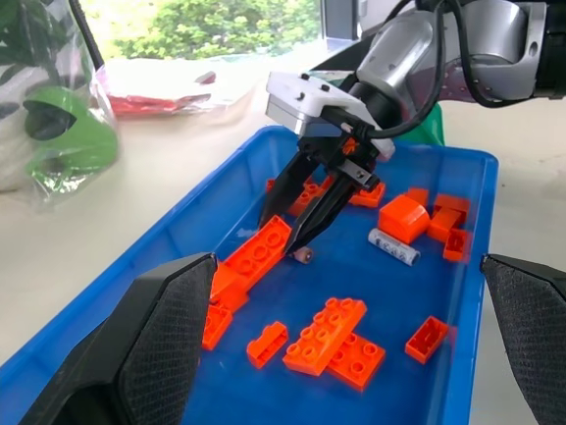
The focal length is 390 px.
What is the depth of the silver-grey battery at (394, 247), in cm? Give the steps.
Real span ≈ 4.5 cm
Edges: (369, 233), (416, 260)
Span in the image = √((416 − 369)² + (260 − 233)²) = 54 px
Distance from the camera = focal length × real span / span in the image = 390 × 4.5 / 54 = 32.5 cm
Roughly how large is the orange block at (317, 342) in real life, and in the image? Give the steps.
Real span ≈ 5.9 cm
Edges: (297, 370), (349, 298)
Span in the image = √((349 − 297)² + (370 − 298)²) = 89 px
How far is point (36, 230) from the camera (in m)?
0.408
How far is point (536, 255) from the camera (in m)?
0.311
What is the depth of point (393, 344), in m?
0.256
